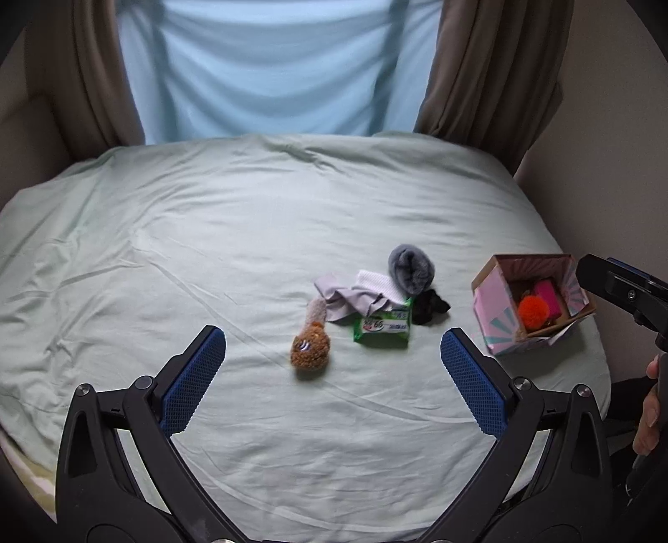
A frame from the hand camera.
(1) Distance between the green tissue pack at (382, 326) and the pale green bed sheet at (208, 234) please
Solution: Around 0.429 m, point to point.
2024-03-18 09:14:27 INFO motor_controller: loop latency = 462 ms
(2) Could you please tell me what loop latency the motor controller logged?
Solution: The logged loop latency was 462 ms.
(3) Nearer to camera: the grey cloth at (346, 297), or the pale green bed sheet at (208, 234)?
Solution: The grey cloth is the nearer one.
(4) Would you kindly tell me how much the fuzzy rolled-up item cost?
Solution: I'm sorry, but I can't tell its price from the photo.
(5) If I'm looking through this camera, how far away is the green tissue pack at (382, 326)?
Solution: Roughly 0.424 m.
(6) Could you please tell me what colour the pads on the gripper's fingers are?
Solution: The pads on the gripper's fingers are blue.
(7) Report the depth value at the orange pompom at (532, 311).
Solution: 0.436 m.
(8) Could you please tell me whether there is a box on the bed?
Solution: Yes, there is an open box on the right side of the bed.
